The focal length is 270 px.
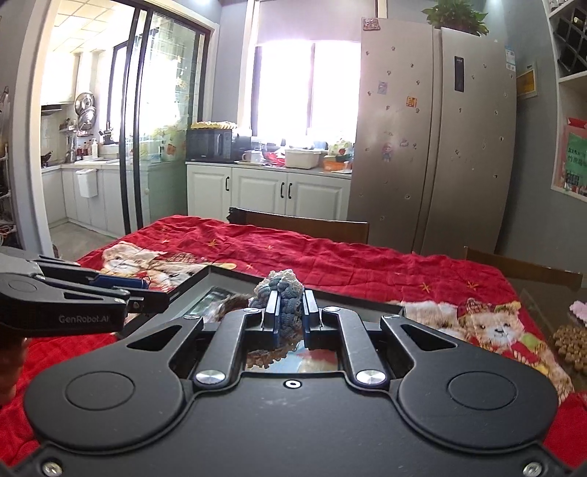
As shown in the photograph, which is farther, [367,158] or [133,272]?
[367,158]

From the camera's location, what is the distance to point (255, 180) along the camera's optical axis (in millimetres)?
1974

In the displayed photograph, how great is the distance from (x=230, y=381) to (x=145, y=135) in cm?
222.4

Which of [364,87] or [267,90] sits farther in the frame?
[267,90]

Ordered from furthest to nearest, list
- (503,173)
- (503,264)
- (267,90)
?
(267,90) > (503,173) > (503,264)

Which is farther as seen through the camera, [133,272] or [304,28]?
[304,28]

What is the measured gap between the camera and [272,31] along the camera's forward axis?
202.2cm

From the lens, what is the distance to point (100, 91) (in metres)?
2.754

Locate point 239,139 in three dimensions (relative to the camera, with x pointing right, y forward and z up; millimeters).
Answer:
(-411, 2056, 718)

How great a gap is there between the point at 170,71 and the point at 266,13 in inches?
41.81

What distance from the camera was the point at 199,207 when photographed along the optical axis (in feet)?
7.262

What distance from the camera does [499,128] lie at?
1.068 meters

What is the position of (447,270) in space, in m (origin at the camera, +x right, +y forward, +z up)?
(0.352, 0.545, -0.090)

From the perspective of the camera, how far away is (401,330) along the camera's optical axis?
0.077m

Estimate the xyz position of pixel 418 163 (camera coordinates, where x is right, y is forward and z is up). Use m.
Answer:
(0.657, 1.277, 0.346)

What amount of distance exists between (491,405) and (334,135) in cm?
221.9

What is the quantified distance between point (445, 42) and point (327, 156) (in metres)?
1.182

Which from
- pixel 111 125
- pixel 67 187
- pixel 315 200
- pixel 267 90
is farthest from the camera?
pixel 111 125

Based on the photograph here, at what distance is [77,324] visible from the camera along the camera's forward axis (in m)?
0.103

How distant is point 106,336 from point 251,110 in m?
2.360

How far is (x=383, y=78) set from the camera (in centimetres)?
119.8

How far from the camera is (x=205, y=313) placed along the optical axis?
1.215 ft

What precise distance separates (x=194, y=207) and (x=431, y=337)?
234.4 centimetres
